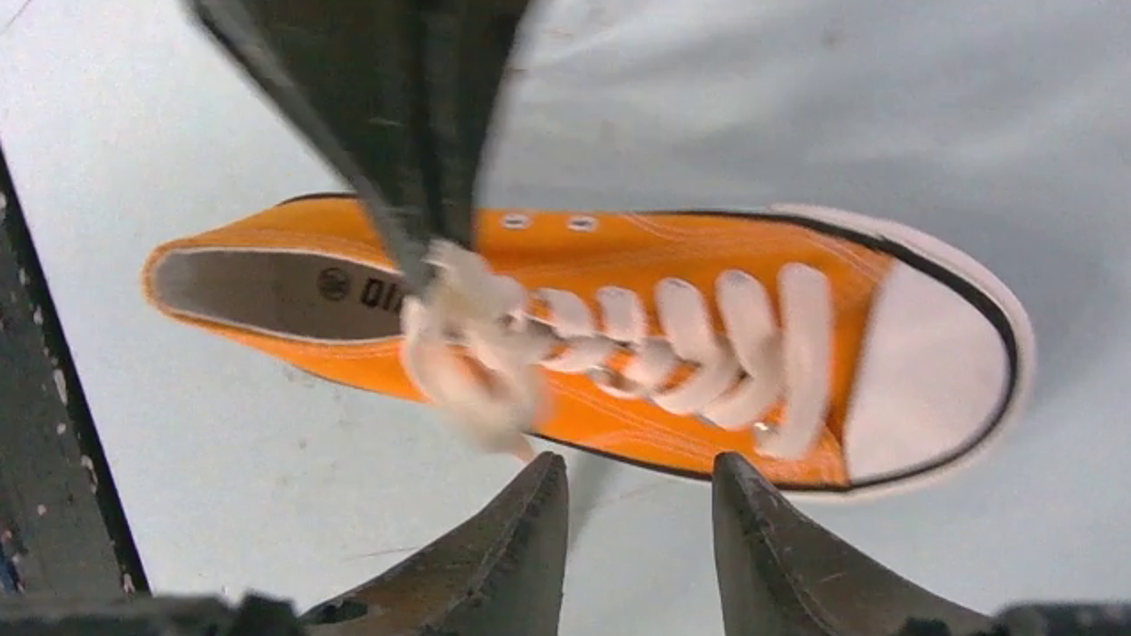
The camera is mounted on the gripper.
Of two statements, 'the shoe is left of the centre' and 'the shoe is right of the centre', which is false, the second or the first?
the first
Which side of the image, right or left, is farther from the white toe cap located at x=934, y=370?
left
